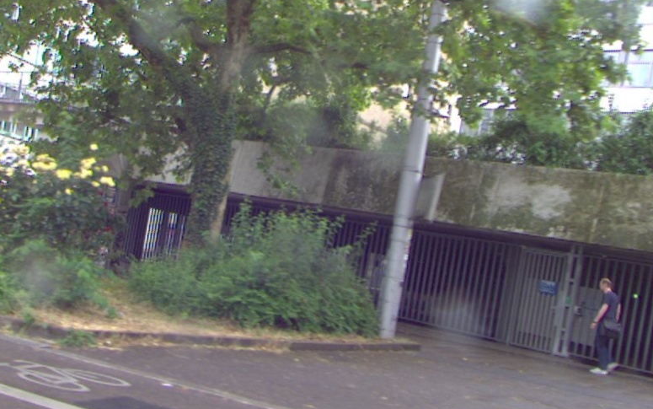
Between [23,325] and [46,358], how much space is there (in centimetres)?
160

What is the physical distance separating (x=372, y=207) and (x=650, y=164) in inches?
256

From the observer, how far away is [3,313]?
33.6 ft

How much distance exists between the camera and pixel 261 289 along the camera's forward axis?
43.2ft

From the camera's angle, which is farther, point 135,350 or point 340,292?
point 340,292

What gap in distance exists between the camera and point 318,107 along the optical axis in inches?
960

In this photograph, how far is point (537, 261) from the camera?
67.7 feet

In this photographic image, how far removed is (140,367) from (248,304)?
158 inches

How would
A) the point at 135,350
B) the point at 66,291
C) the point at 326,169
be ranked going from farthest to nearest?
1. the point at 326,169
2. the point at 66,291
3. the point at 135,350

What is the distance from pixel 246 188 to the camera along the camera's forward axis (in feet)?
78.8

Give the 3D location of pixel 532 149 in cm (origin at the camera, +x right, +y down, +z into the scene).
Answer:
(471, -120, 1988)

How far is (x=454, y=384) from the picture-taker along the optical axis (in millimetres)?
11966

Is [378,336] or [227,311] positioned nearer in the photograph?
[227,311]

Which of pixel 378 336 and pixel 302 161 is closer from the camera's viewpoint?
pixel 378 336

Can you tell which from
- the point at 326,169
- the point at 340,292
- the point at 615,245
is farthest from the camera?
the point at 326,169

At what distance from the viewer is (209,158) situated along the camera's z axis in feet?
53.7

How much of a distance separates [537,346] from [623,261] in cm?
392

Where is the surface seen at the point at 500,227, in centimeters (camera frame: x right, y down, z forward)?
(395, 52, 1966)

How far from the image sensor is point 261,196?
23.7 m

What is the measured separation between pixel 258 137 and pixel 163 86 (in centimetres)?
650

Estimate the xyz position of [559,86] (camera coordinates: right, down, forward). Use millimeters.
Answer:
(3066, -1493, 11521)

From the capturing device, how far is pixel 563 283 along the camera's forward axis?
65.3 feet

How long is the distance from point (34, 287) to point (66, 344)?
1779 millimetres
